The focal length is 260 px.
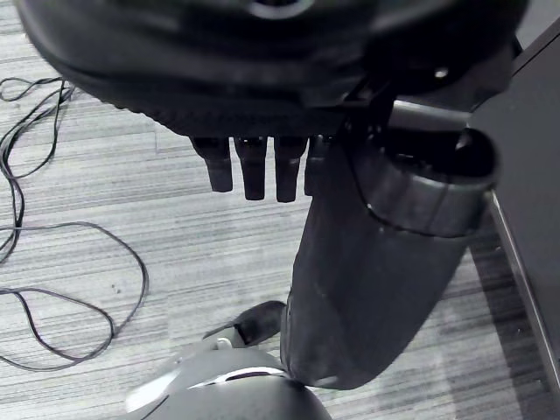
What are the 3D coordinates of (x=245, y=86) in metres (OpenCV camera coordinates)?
(-0.009, -0.025, 0.050)

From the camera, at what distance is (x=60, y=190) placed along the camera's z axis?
0.621 metres

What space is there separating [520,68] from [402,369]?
1.888ft

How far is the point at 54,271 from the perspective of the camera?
1.896ft

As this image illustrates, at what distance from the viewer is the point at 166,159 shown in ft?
2.176

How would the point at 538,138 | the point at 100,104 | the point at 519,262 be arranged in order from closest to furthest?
the point at 538,138 → the point at 519,262 → the point at 100,104

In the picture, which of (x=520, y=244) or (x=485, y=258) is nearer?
(x=520, y=244)

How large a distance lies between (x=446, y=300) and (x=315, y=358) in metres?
0.664

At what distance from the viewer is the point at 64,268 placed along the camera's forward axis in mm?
582

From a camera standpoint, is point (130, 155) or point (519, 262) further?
point (130, 155)

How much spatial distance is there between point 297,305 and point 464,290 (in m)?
0.700

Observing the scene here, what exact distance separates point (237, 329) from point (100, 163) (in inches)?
20.01

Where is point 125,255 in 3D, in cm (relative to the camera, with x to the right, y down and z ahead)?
(-36.7, 7.4, 59.8)

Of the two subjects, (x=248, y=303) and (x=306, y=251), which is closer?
(x=306, y=251)

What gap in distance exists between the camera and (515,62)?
0.355 metres

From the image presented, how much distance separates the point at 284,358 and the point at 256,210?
1.807 feet

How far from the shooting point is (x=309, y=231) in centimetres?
7.4

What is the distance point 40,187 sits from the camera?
24.35 inches

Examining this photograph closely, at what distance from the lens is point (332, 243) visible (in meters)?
0.065

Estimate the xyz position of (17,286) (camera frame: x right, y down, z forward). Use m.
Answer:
(-0.573, 0.133, 0.564)

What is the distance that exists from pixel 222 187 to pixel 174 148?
1.949 ft

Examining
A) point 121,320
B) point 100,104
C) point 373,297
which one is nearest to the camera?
point 373,297

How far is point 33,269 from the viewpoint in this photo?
0.575 m
